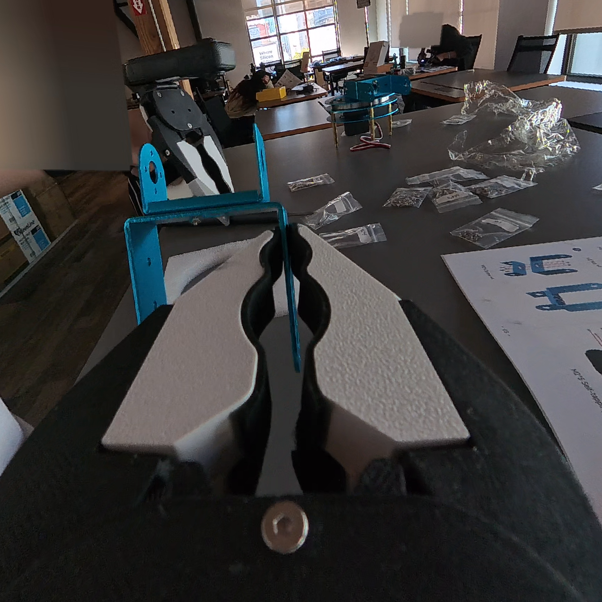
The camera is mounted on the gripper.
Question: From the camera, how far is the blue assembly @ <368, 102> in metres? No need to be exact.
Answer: 0.57 m

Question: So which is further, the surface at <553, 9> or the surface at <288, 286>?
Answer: the surface at <553, 9>

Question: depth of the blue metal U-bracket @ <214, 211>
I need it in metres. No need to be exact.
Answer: 0.13 m

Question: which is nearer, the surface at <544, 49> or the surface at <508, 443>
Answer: the surface at <508, 443>

